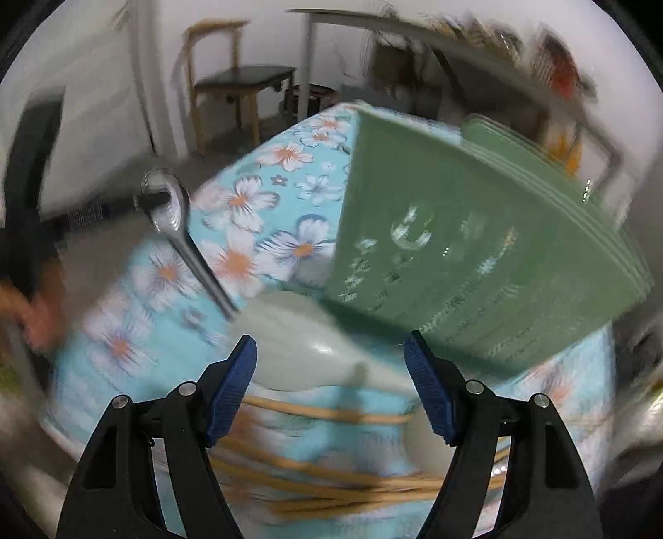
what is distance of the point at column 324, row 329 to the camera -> 17.1 centimetres.
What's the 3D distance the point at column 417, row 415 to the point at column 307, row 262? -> 14.1 centimetres.
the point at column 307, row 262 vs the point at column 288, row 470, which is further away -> The point at column 307, row 262.
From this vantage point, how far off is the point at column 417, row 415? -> 14.3 centimetres.
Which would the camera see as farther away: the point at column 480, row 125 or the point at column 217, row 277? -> The point at column 217, row 277.
